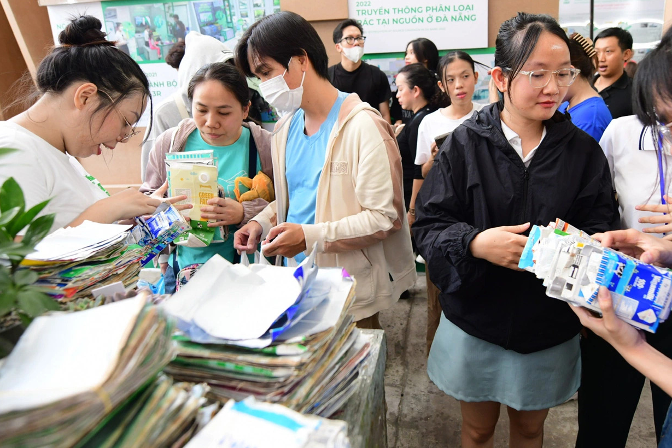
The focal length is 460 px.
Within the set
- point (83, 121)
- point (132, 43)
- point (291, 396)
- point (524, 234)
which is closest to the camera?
point (291, 396)

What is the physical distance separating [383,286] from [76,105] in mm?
1221

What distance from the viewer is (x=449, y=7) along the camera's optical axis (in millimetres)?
3491

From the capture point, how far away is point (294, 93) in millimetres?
1787

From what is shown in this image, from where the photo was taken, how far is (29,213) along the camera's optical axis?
79cm

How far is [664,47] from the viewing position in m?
0.83

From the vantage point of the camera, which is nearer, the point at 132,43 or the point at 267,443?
the point at 267,443

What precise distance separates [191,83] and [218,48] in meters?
1.16

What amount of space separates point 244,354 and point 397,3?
349cm

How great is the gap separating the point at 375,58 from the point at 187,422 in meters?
3.64

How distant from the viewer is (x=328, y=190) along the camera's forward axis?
70.2 inches

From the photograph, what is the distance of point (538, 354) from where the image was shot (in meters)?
1.46

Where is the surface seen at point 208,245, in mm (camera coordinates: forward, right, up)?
(2044, -513, -76)

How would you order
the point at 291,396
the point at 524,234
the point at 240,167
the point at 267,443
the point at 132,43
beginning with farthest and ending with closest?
the point at 132,43 > the point at 240,167 > the point at 524,234 > the point at 291,396 > the point at 267,443

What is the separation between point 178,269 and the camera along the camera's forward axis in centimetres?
215

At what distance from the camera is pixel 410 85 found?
3.08m

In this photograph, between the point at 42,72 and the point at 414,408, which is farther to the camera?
the point at 414,408

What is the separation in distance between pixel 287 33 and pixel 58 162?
86cm

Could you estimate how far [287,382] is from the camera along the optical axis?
0.82 metres

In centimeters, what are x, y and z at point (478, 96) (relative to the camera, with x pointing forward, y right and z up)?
(377, 123, 110)

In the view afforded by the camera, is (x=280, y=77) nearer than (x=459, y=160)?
No

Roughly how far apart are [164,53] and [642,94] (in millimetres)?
4196

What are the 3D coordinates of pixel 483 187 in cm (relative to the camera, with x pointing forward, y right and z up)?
(140, 47, 12)
